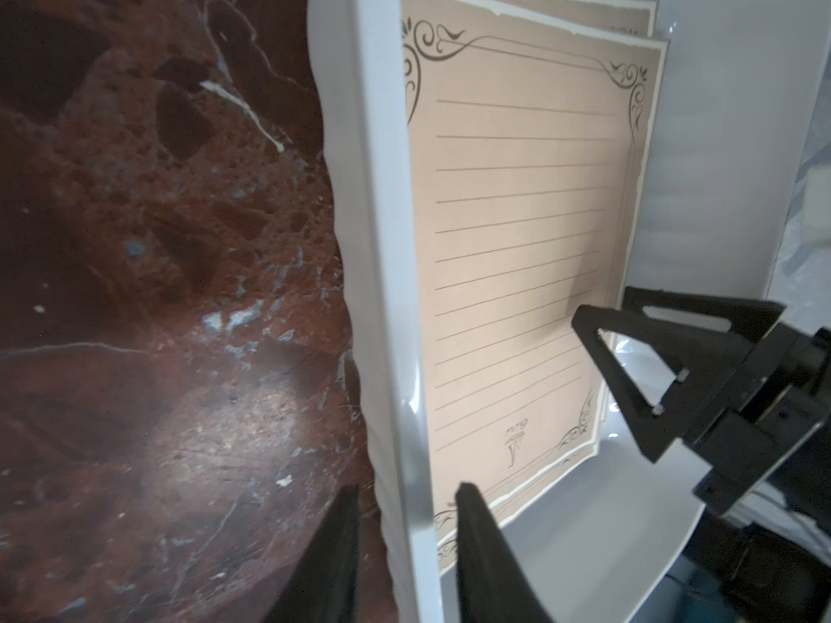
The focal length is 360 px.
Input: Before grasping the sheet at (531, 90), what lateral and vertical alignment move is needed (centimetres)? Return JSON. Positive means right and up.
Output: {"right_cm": 5.6, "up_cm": 9.2}
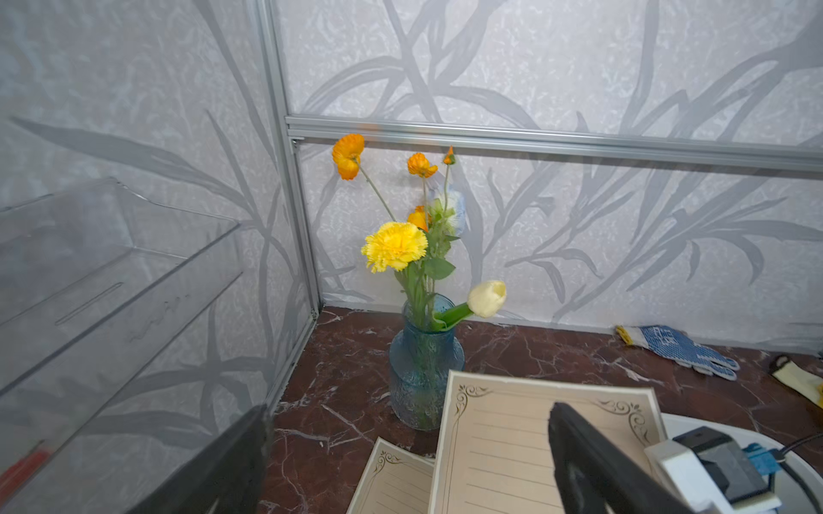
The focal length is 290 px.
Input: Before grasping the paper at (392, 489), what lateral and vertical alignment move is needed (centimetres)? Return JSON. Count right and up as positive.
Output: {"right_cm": -2.4, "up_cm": -37.1}
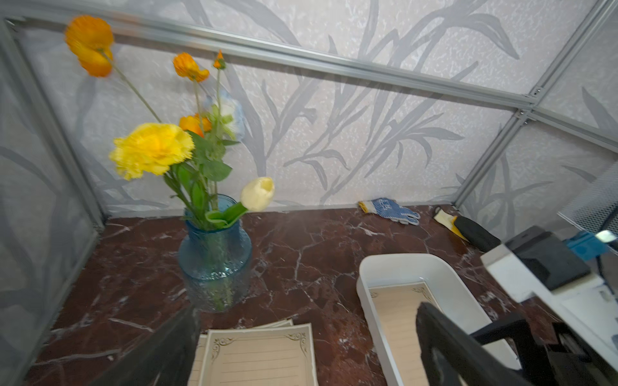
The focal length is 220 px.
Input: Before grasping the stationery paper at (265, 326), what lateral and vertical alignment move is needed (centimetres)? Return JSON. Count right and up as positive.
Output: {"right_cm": -8.1, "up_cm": -31.1}
